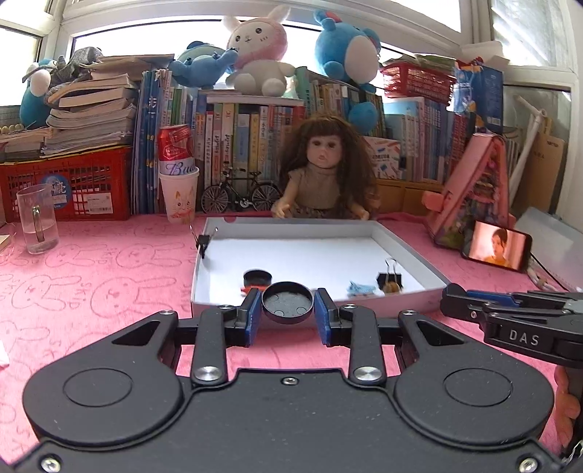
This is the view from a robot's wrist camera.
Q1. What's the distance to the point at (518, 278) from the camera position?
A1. around 37.2 centimetres

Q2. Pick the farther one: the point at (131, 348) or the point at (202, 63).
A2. the point at (202, 63)

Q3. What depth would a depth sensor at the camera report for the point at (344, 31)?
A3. around 51.3 centimetres

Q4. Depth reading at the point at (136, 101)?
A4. around 43.8 centimetres

